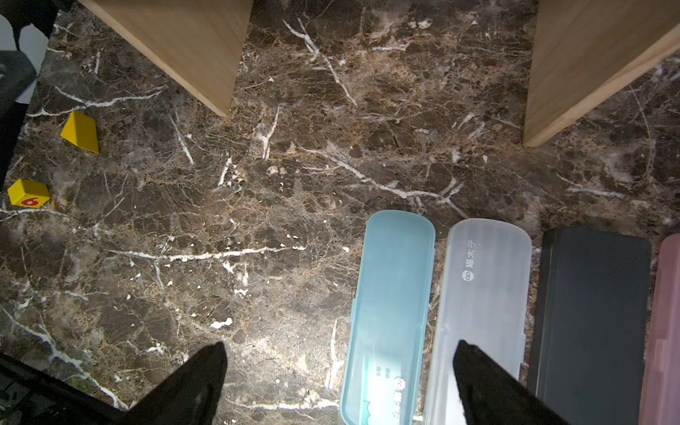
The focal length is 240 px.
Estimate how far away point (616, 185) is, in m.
0.24
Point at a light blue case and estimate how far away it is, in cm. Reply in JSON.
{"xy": [379, 397], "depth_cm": 24.2}
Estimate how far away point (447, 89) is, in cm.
28.5
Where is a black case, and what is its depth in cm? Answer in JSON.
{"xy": [586, 365], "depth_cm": 20.9}
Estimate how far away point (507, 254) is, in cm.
23.6
